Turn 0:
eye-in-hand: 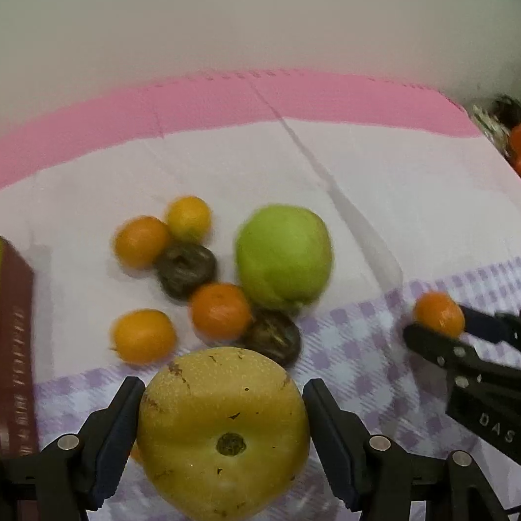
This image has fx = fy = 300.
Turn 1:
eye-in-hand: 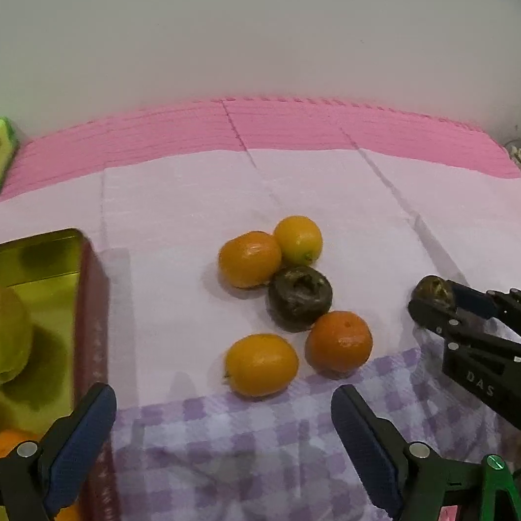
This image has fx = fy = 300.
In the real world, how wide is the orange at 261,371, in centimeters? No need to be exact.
4 cm

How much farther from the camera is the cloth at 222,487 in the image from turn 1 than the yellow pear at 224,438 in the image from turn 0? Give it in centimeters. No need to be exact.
5 cm

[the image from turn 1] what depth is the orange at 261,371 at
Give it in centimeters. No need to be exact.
15 cm

